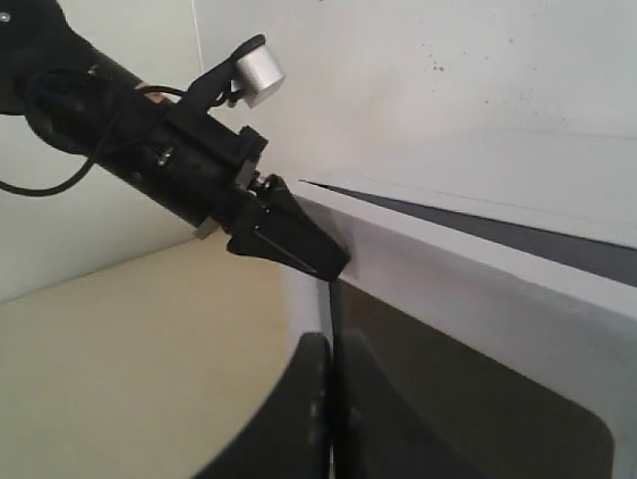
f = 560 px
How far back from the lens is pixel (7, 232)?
973 mm
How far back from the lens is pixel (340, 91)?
860 mm
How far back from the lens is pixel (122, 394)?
664 mm
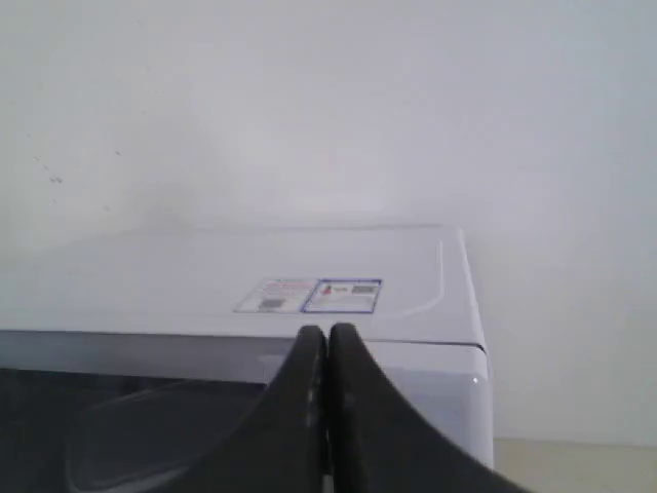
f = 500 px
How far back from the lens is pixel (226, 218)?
604 mm
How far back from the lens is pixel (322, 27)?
513 mm
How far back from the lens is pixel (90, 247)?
557 mm
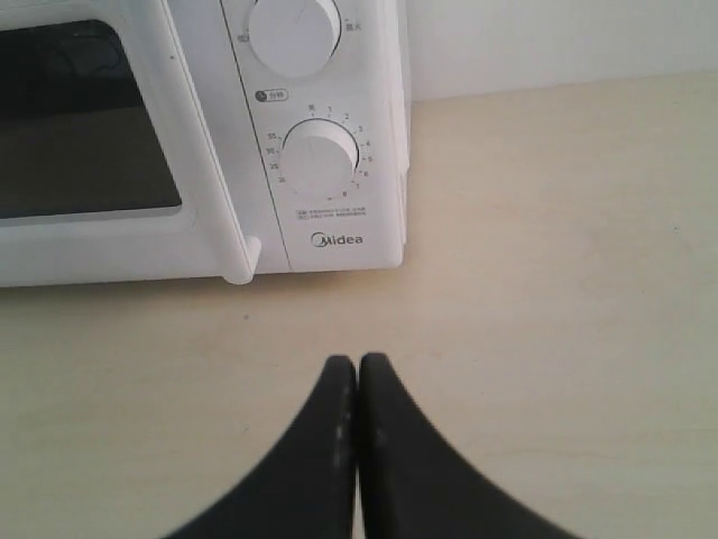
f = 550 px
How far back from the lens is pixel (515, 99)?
629 mm
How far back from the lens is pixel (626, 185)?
460 mm
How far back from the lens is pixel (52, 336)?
408 mm
